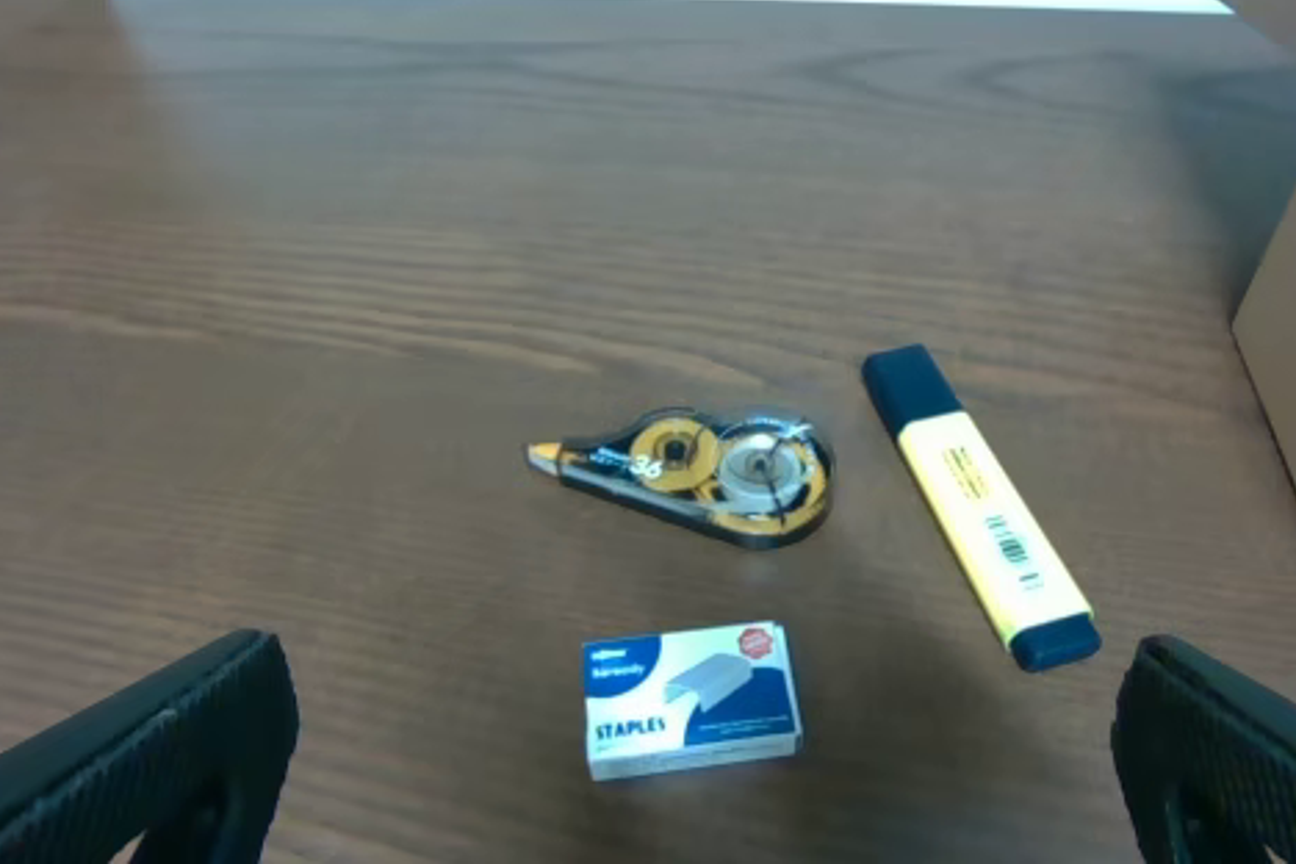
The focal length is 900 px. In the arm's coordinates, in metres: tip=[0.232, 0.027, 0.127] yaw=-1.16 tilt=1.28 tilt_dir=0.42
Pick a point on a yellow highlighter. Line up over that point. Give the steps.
Yellow highlighter: pixel (1026, 588)
Spot straight below the gripper: below the picture
Offset right in the picture ≈ 0.085 m
Offset up in the picture ≈ 0.090 m
Picture right, in the arm's axes = (cos(yaw), sin(yaw)) = (cos(-1.16), sin(-1.16)) = (0.399, -0.917)
Picture up, in the arm's axes = (-sin(yaw), cos(yaw)) = (0.917, 0.399)
Move = offset right · picture right + offset up · picture up = 0.085 · (0.399, -0.917) + 0.090 · (0.917, 0.399) = (0.116, -0.042) m
Goal = tip + move = (0.232, 0.027) + (0.116, -0.042) = (0.348, -0.015) m
Distance to move = √(0.116² + (-0.042)²) = 0.123 m
Lined up already (within 0.02 m)? 0.123 ≥ 0.02, so no
